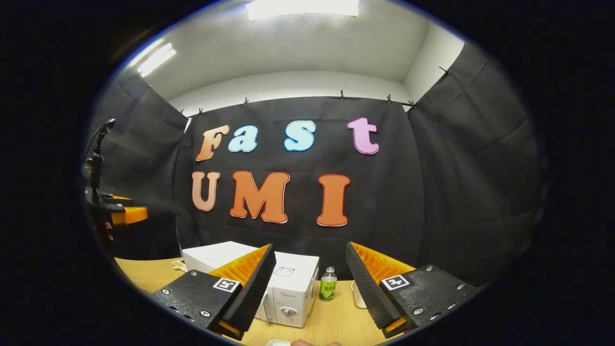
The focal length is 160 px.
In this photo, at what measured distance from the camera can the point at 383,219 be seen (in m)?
0.718

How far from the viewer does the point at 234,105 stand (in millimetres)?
1055

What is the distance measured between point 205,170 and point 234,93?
1367 mm

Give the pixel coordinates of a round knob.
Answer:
[288,311]

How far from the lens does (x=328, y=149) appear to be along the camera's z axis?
33.33 inches

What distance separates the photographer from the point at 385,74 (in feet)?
4.801

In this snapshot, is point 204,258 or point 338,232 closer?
point 204,258

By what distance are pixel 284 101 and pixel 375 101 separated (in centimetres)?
67.9

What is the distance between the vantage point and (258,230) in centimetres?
77.6

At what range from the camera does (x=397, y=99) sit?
3.023 ft

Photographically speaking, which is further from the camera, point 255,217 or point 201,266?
point 255,217

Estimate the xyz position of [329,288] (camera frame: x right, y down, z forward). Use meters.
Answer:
(0.082, 0.507, 0.452)

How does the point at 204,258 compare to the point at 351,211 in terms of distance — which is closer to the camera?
the point at 204,258

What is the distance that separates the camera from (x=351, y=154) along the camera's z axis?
0.830 m

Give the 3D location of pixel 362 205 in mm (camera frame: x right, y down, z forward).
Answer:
(276, 173, 754)

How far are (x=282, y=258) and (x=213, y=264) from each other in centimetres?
26.8

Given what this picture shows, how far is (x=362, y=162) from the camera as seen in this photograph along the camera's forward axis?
81.2 cm

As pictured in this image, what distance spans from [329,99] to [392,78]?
5.000ft
